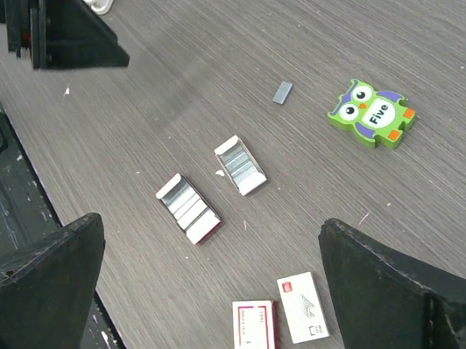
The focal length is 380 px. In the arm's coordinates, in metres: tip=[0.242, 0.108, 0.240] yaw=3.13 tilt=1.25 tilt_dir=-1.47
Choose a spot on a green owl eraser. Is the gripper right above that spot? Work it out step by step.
Green owl eraser: at (373, 115)
Where the gripper would land: (288, 270)
Gap right in the picture ≈ 0.093 m
Gap up in the picture ≈ 0.138 m
Picture right, in the arm's axes = (cos(yaw), sin(yaw)) = (cos(3.13), sin(3.13)) = (-1.000, 0.012)
Picture up, in the arm's axes = (-sin(yaw), cos(yaw)) = (-0.012, -1.000)
Move = gap right × picture right + gap up × picture up = 0.093 × (-1.000, 0.012) + 0.138 × (-0.012, -1.000) = (-0.095, -0.137) m
Target = tip + move = (0.242, 0.108) + (-0.095, -0.137) = (0.147, -0.029) m
Distance to move = √((-0.095)² + (-0.137)²) = 0.167 m
Lined up (within 0.02 m)? 0.167 ≥ 0.02, so no
